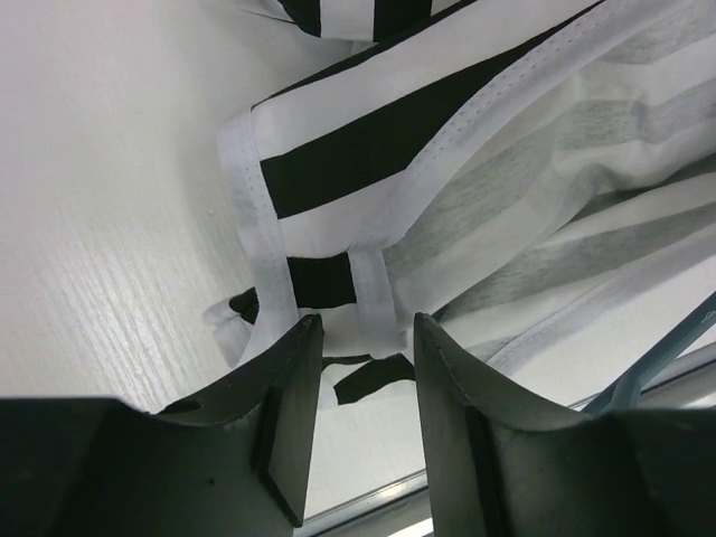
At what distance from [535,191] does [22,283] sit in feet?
0.732

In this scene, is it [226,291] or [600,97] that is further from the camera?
[226,291]

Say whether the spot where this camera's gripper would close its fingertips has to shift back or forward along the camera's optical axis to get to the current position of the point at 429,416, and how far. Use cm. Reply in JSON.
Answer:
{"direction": "back", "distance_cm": 3.7}

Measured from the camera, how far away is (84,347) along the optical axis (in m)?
0.201

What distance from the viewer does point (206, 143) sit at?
194 mm

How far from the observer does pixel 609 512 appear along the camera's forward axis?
0.034 meters

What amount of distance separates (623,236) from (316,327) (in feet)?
0.456

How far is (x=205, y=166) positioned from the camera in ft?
0.642

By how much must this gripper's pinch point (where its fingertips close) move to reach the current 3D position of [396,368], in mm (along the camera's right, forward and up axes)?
(13, 32, -22)

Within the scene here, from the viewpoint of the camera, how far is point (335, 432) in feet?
0.750

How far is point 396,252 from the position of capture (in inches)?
5.99

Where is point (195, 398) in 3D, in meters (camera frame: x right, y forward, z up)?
(-0.031, 0.079, -0.024)

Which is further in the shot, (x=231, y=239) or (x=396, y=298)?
(x=231, y=239)

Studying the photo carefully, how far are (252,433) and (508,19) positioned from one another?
12.3 cm

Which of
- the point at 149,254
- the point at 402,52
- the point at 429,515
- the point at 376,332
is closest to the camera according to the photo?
the point at 402,52

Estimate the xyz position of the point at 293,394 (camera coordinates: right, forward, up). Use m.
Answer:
(-0.015, 0.095, -0.027)

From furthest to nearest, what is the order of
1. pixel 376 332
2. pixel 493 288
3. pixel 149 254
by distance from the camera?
pixel 149 254 → pixel 493 288 → pixel 376 332

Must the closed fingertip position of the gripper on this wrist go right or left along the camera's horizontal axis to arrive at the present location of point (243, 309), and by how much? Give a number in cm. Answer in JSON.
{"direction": "left", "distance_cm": 4.4}

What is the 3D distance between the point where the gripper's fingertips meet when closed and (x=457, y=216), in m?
0.051

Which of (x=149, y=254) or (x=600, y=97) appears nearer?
(x=600, y=97)

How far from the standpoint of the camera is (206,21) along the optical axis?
0.609 ft

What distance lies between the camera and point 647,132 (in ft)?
0.567

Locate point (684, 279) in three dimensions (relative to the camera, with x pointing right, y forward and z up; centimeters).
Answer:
(18.3, 24.7, -0.6)

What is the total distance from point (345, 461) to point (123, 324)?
131 mm

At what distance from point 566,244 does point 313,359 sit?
123 mm

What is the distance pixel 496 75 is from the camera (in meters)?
0.122

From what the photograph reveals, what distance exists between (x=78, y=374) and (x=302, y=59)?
7.01 inches
